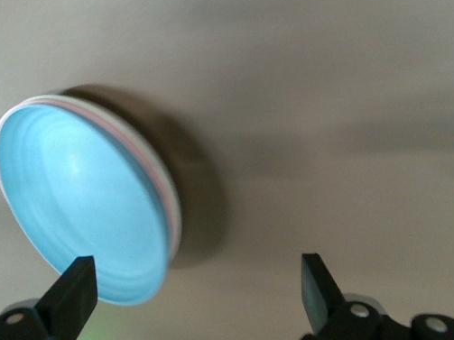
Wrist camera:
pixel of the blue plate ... (x=81, y=203)
